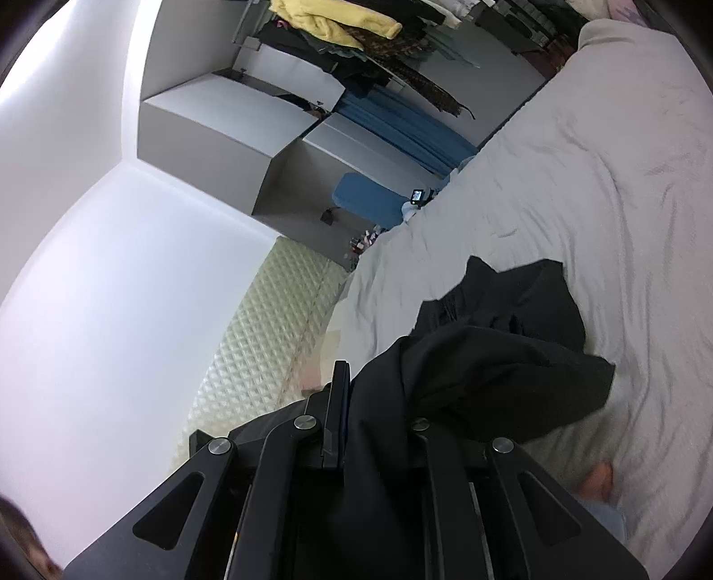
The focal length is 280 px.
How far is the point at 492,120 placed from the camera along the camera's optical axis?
6.024 ft

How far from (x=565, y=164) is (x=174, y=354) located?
1.638m

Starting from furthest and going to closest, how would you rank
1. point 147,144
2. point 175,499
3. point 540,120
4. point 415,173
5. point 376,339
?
point 415,173 → point 147,144 → point 376,339 → point 540,120 → point 175,499

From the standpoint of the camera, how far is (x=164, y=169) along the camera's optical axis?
139.9cm

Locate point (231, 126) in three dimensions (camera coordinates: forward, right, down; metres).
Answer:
(1.247, -0.706, -0.932)

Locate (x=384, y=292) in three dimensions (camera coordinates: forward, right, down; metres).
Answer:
(1.065, 0.110, 0.009)

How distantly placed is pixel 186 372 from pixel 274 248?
844 mm

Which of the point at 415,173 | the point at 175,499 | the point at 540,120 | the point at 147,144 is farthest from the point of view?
the point at 415,173

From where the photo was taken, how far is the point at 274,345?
1.269 meters

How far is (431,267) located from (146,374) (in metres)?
1.347

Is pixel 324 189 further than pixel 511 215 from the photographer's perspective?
Yes

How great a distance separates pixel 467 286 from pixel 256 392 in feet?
3.335

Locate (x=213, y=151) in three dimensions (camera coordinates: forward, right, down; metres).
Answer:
(1.274, -0.808, -0.790)

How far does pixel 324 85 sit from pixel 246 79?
71.0 centimetres

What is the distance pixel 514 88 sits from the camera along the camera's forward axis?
5.035ft

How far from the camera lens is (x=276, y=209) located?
1.724 m

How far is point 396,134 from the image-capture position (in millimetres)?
2043

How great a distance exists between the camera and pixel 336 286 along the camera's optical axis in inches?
63.59

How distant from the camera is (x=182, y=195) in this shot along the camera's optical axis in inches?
59.62

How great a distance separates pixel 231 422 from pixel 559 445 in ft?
3.879

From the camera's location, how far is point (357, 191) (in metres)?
1.479

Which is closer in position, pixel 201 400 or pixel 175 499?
pixel 175 499

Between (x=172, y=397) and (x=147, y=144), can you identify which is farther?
(x=147, y=144)
